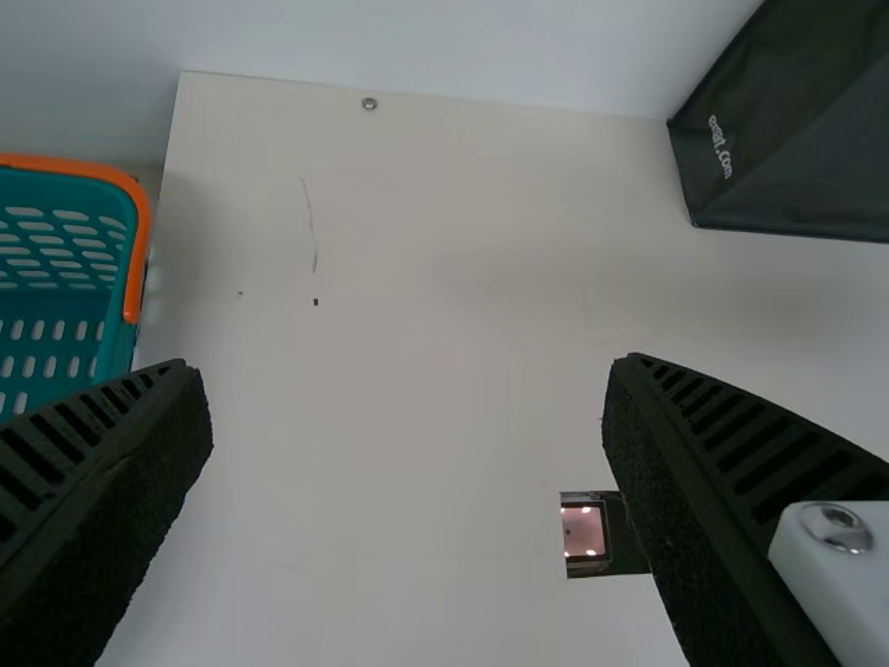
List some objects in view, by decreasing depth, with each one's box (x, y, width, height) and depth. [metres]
1. teal plastic basket: [0, 156, 149, 266]; 0.443 m
2. black fabric bag: [668, 0, 221, 242]; 0.431 m

